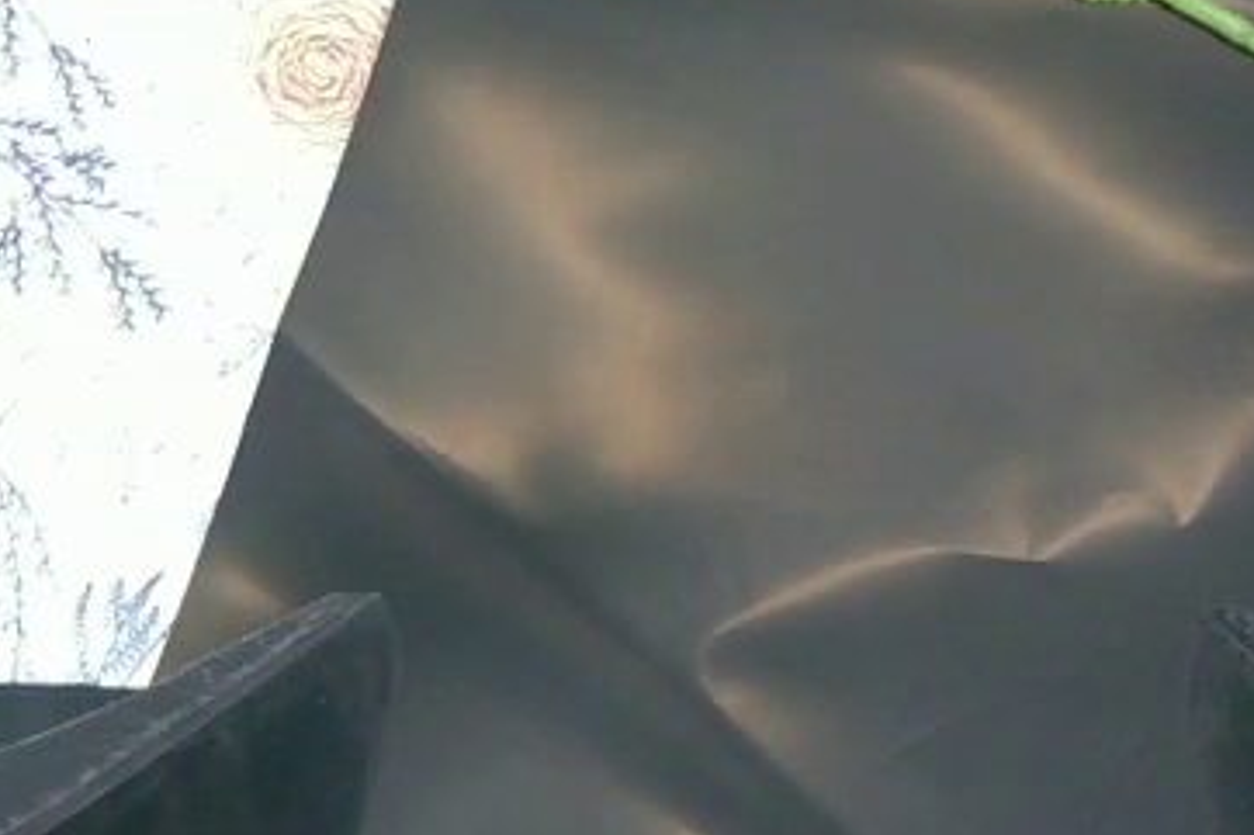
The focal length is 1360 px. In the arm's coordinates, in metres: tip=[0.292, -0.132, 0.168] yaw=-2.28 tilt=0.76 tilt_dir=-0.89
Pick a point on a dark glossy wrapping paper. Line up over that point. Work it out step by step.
Dark glossy wrapping paper: pixel (829, 330)
Where the gripper would land: (681, 463)
Offset right in the image ≈ 0.031 m
Offset up in the image ≈ 0.028 m
Image right, in the arm's axes = (cos(yaw), sin(yaw)) = (cos(-2.28), sin(-2.28)) = (-0.651, -0.759)
Image up, in the arm's axes = (-sin(yaw), cos(yaw)) = (0.759, -0.651)
Move = offset right × image right + offset up × image up = 0.031 × (-0.651, -0.759) + 0.028 × (0.759, -0.651) = (0.001, -0.042) m
Goal = tip + move = (0.292, -0.132) + (0.001, -0.042) = (0.293, -0.174) m
Length of the move = √(0.001² + (-0.042)²) = 0.042 m
Already lined up (within 0.02 m)? 0.042 ≥ 0.02, so no
